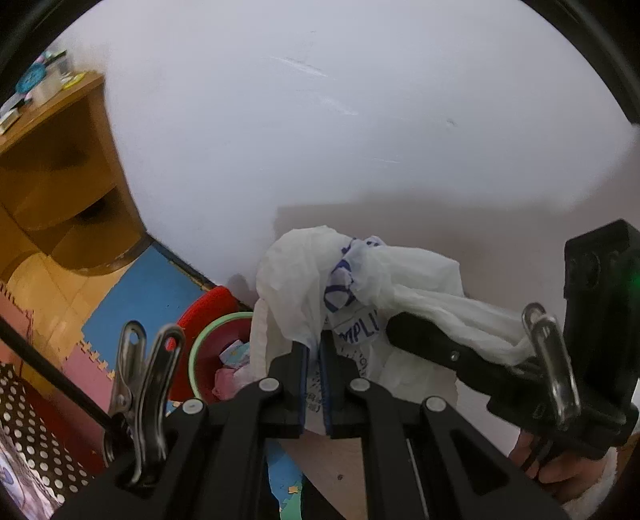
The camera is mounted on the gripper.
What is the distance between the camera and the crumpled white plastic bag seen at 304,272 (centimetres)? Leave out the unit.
13.0
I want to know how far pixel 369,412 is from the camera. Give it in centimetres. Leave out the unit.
6.7
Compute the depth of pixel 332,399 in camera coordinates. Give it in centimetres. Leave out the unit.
7.7
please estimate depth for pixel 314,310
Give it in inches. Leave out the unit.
4.9
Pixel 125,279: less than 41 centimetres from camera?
No
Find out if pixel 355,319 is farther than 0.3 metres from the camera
No
